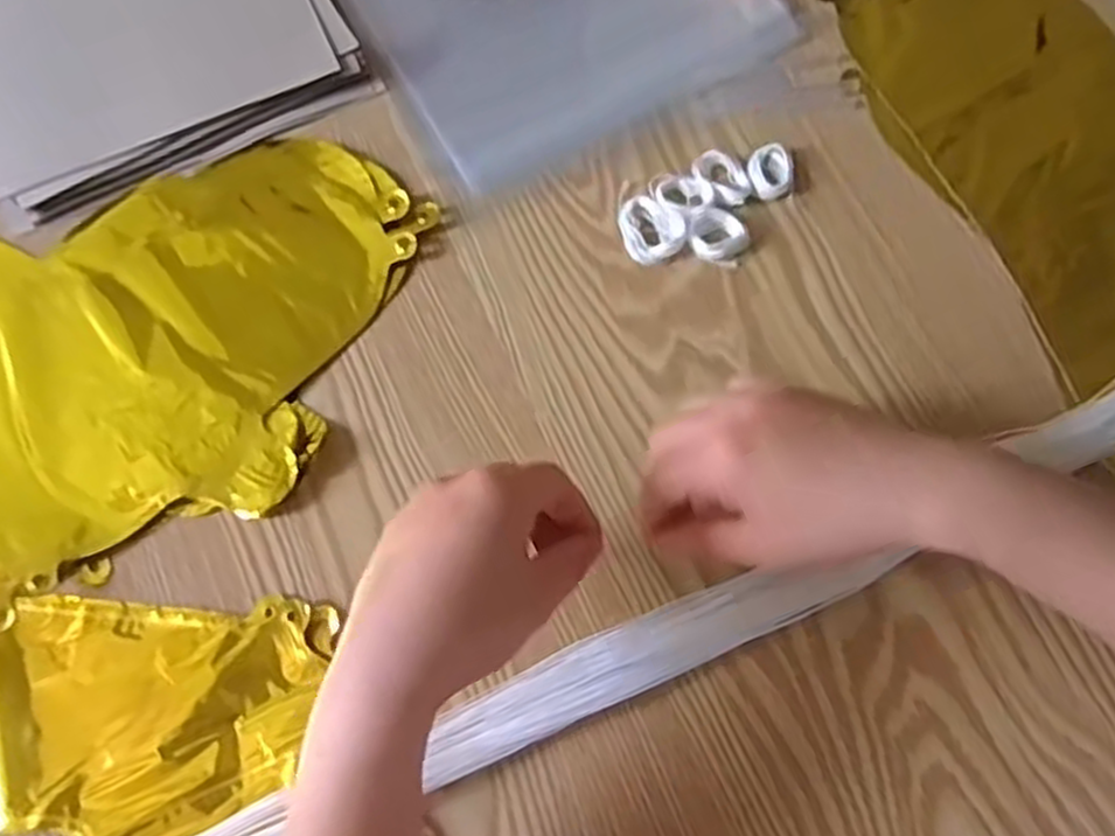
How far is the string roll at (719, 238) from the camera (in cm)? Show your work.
Edge pixels: (688, 235), (750, 235)
Physical size: about 3.1 cm
Size in pixels = 750 - 688 = 62 px
Focal length: about 870 px
Distance from the camera = focal length * physical size / size in pixels = 870 * 3.1 / 62 = 43.5 cm
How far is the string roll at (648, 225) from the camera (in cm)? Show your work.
Edge pixels: (648, 194), (648, 266)
Physical size: about 3.6 cm
Size in pixels = 266 - 194 = 72 px
Distance from the camera = focal length * physical size / size in pixels = 870 * 3.6 / 72 = 43.5 cm
